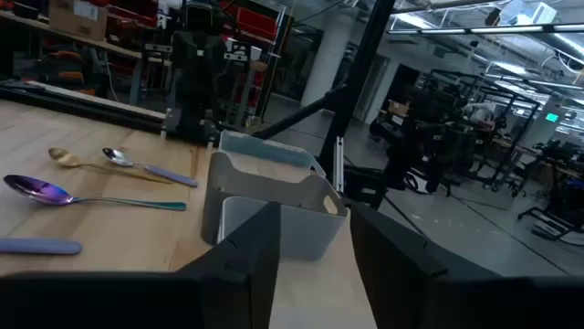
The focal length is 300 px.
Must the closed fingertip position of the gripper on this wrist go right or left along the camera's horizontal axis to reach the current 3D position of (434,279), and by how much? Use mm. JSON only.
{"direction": "right", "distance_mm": 18}

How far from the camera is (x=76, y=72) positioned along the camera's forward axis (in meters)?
2.227

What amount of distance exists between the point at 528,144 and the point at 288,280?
5.691 metres

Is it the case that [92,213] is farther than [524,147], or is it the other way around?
[524,147]

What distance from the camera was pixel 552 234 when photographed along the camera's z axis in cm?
403.5

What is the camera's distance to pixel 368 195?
87.2 centimetres

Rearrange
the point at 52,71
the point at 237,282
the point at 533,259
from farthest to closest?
the point at 533,259, the point at 52,71, the point at 237,282

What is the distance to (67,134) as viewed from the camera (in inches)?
21.28

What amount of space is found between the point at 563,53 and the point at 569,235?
104.56 inches

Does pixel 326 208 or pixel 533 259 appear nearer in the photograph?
pixel 326 208

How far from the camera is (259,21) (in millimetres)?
4018

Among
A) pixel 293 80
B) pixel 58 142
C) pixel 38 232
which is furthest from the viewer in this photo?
pixel 293 80

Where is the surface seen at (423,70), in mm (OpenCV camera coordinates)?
(2323, -1719, 5251)

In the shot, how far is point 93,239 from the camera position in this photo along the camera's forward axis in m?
0.331

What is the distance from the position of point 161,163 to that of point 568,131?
5.939m

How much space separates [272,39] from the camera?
13.203 ft

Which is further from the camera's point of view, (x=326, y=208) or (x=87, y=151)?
(x=87, y=151)

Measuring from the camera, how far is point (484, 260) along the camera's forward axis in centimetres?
267.6

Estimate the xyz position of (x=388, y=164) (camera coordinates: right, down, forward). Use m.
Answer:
(0.285, -0.009, 0.893)

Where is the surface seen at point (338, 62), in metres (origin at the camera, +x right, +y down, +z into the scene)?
(0.795, -1.877, 5.304)

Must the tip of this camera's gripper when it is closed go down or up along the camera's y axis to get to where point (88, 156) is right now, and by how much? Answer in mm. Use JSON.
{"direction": "up", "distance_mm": 37}

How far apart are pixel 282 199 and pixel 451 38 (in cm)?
565.5

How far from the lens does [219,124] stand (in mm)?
751

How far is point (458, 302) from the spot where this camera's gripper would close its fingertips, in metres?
0.062

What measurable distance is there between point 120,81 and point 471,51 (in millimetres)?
5259

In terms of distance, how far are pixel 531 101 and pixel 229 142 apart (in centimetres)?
538.4

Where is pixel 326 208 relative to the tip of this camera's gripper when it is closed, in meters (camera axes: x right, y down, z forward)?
(0.039, 0.044, 0.343)
